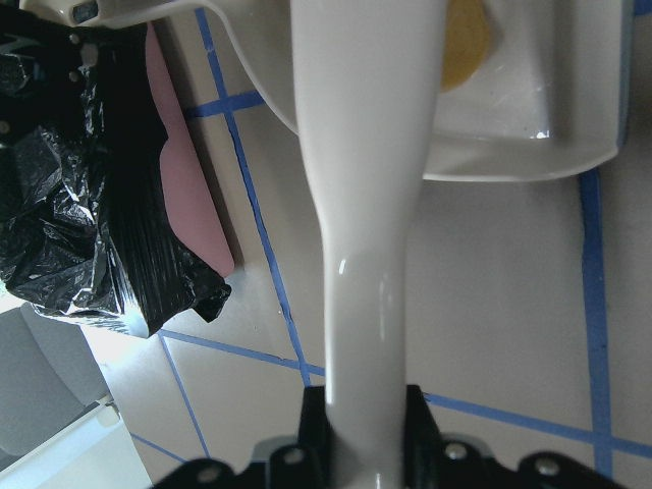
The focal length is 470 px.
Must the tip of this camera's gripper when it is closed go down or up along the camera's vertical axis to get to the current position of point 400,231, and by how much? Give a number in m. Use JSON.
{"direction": "up", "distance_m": 0.063}

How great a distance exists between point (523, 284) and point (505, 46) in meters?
0.126

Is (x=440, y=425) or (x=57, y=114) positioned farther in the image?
(x=440, y=425)

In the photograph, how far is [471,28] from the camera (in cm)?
21.2

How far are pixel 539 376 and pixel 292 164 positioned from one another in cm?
20.7

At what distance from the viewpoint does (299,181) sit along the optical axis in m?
0.330

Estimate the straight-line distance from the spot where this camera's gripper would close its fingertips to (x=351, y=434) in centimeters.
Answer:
2.2

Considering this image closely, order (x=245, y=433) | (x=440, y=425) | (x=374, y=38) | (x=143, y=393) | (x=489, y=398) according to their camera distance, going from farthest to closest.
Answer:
(x=143, y=393) > (x=245, y=433) > (x=440, y=425) > (x=489, y=398) > (x=374, y=38)

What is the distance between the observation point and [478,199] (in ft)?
0.844

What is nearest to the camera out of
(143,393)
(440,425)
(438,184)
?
(438,184)

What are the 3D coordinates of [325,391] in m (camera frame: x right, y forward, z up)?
(-0.002, 0.151, -0.048)

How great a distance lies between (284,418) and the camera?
0.467 metres

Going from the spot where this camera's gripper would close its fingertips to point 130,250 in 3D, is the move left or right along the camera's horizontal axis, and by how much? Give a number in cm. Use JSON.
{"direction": "left", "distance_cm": 14.9}

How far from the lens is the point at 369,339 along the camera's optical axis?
0.138 m

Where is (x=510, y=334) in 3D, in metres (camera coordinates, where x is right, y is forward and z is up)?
(0.106, 0.280, -0.056)

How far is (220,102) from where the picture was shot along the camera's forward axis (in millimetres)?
343

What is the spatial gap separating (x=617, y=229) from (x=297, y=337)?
259mm

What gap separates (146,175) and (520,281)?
253 millimetres

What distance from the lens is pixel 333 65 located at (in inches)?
5.24

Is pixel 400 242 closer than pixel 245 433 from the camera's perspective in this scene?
Yes

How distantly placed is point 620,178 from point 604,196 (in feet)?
0.035

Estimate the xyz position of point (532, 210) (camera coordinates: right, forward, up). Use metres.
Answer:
(0.103, 0.243, 0.016)

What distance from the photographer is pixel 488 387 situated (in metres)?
0.306

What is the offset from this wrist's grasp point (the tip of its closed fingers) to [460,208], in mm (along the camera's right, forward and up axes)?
(62, 106, 79)

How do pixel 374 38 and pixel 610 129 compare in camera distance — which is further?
pixel 610 129

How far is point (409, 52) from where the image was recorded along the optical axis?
5.15 inches

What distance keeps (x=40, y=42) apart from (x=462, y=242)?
23.4 centimetres
